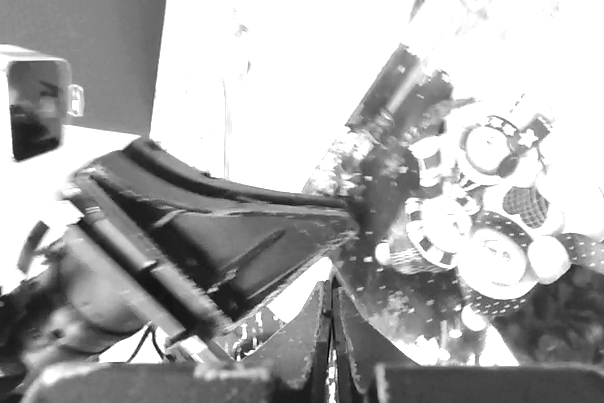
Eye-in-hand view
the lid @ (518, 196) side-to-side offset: Right 72mm.
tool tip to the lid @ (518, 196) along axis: 32mm.
